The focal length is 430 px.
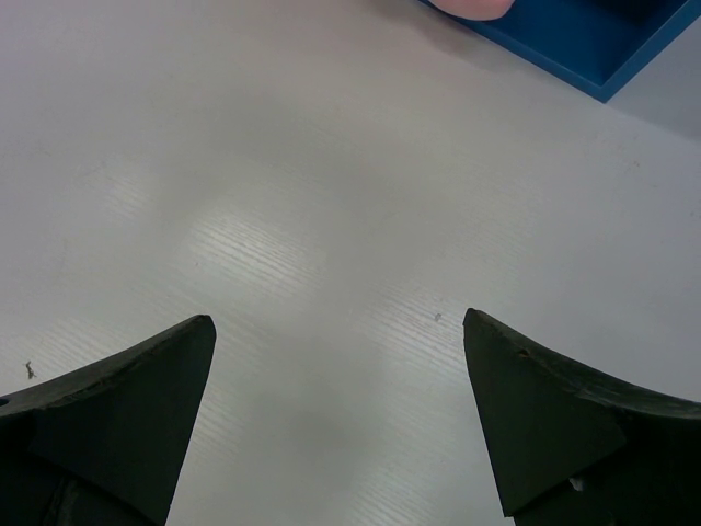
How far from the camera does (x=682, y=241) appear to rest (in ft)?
1.046

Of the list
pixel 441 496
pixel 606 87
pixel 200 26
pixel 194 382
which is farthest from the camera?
pixel 200 26

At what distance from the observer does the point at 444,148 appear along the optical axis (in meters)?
0.332

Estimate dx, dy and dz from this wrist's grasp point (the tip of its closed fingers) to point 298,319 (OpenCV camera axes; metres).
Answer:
(-0.033, 0.018, 0.158)

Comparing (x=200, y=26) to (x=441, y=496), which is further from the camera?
(x=200, y=26)

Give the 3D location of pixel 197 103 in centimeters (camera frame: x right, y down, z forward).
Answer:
(-12.2, -12.8, 33.8)

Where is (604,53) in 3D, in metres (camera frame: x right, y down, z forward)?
(0.195, -0.165, 0.331)

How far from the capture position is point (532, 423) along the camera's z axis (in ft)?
0.299

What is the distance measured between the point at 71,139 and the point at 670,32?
426 millimetres

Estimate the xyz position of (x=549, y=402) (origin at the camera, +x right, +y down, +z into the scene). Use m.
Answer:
(0.038, 0.026, 0.083)

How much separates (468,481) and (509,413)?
8.55 inches

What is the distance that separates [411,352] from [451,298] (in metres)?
0.048

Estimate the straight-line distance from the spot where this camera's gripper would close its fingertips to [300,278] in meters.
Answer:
0.167

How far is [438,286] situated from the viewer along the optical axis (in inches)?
12.28

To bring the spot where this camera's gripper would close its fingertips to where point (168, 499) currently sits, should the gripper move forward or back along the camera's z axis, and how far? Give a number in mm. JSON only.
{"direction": "back", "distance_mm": 37}

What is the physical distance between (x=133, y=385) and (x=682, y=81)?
17.14 inches

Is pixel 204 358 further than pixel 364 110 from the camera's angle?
No

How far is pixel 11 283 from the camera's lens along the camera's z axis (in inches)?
12.26

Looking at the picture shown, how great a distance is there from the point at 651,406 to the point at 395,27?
0.358 meters

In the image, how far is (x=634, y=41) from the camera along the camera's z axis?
1.046 feet

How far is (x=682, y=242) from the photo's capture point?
1.045ft

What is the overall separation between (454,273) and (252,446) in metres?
0.184

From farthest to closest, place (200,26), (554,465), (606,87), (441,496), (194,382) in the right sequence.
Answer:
1. (200,26)
2. (606,87)
3. (441,496)
4. (194,382)
5. (554,465)

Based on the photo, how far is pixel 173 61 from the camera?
0.345 m

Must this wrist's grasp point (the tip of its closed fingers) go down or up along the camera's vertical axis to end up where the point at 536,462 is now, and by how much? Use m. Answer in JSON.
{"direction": "down", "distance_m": 0.022}

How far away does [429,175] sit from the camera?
32.8 centimetres

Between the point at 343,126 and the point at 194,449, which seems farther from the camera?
the point at 343,126
